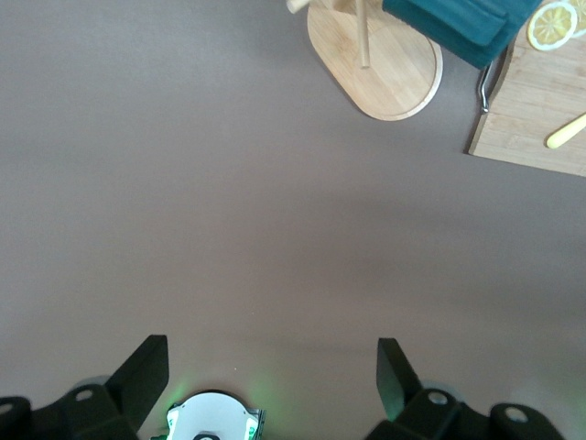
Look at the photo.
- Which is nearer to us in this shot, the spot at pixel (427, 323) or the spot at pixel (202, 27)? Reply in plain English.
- Of the spot at pixel (427, 323) and the spot at pixel (202, 27), nearest the camera position is the spot at pixel (202, 27).
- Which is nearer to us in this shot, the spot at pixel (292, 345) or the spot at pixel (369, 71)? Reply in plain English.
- Of the spot at pixel (292, 345) and the spot at pixel (369, 71), nearest the camera position is the spot at pixel (369, 71).
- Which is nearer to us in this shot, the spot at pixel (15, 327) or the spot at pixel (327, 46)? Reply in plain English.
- Of the spot at pixel (15, 327) and the spot at pixel (327, 46), nearest the camera position is the spot at pixel (327, 46).
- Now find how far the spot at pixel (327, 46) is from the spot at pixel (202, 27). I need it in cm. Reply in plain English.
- The segment joining the spot at pixel (202, 27) and the spot at pixel (327, 46) has a length of 17.0 centimetres.
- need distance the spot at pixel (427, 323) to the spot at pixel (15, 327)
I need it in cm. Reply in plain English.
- The direct distance between the spot at pixel (427, 323) and the spot at pixel (15, 327) works out to 76.8 centimetres.
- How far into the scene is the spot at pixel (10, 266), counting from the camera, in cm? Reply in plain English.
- The z-distance from the camera to the spot at pixel (10, 266) is 60.1 centimetres.
